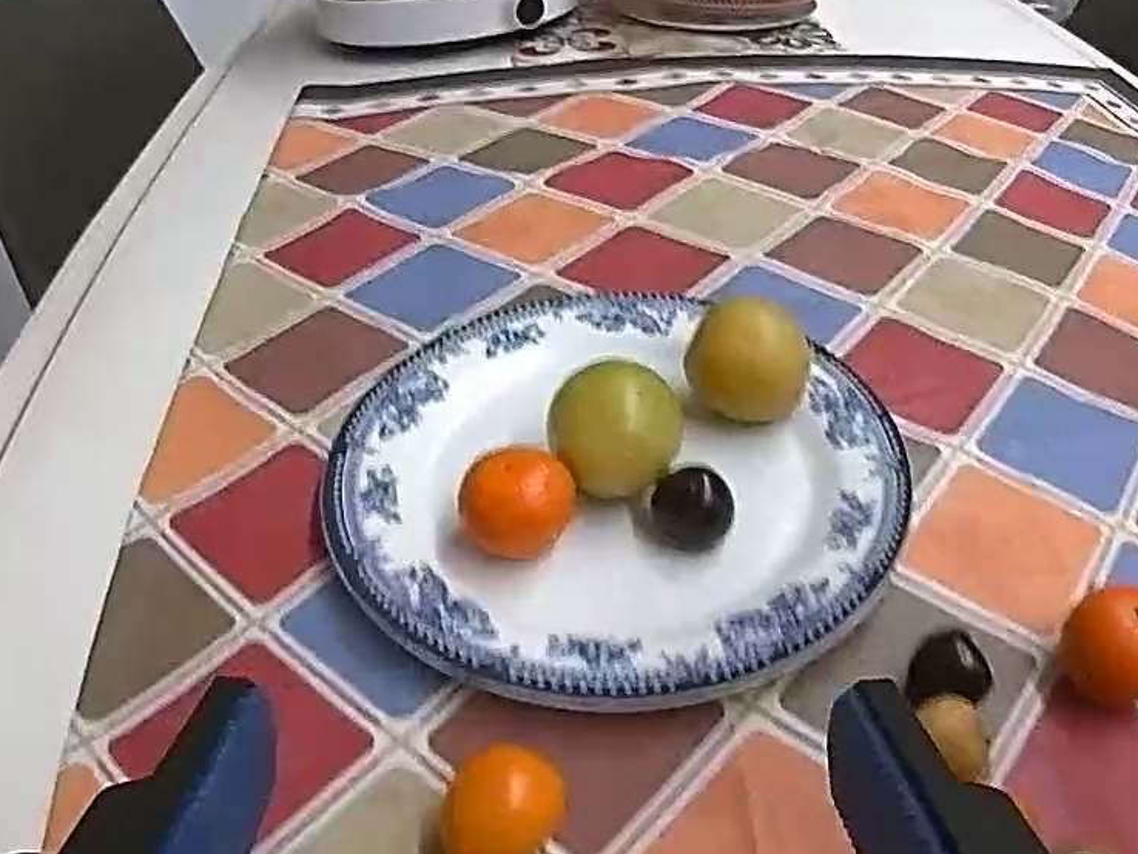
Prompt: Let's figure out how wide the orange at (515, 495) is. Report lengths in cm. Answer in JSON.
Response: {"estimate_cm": 3.9}

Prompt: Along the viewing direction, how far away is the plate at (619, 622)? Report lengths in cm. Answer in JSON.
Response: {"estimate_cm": 30.5}

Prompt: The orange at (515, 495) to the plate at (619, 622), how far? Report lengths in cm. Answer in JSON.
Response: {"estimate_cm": 5.4}

